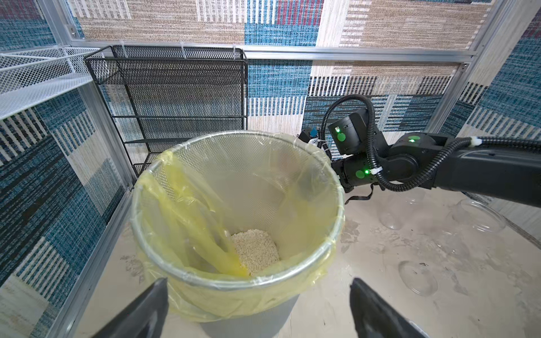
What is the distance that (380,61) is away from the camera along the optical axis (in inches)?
24.40

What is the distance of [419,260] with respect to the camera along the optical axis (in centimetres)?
45.3

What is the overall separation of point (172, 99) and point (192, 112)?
65 millimetres

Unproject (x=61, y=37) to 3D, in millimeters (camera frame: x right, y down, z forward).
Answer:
(-458, -271, 431)

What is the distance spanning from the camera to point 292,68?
0.60 metres

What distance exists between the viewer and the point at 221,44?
1.679 feet

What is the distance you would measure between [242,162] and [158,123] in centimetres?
38.8

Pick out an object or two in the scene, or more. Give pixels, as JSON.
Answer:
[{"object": "clear disc", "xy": [417, 276]}]

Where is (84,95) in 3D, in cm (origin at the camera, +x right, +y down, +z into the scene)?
(-45.8, -16.5, 48.8)

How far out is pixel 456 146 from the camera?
0.832 feet

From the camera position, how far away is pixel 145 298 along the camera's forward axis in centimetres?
7.6

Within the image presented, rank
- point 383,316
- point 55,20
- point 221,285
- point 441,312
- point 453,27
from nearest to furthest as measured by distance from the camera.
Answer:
point 383,316
point 221,285
point 441,312
point 55,20
point 453,27

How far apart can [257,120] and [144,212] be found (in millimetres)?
535

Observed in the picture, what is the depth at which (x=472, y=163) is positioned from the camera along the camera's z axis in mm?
244

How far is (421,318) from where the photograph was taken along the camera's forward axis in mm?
369

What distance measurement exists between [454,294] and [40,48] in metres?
1.00

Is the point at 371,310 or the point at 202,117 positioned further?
the point at 202,117

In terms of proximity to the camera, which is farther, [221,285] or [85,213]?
[85,213]
